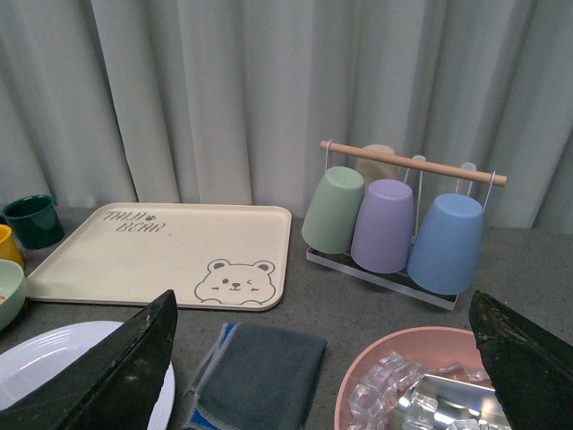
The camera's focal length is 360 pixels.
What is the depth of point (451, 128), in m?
0.612
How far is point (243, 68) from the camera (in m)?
0.577
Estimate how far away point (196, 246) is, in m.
0.610
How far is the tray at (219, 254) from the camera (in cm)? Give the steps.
Real size ~ 39.1 cm
Opposite edges: (56, 249), (286, 259)
Size in pixels = sqrt((286 - 56)**2 + (259 - 249)**2) = 230 px
Depth = focal length * real size / size in pixels = 360 * 39.1 / 230 = 61.2 cm
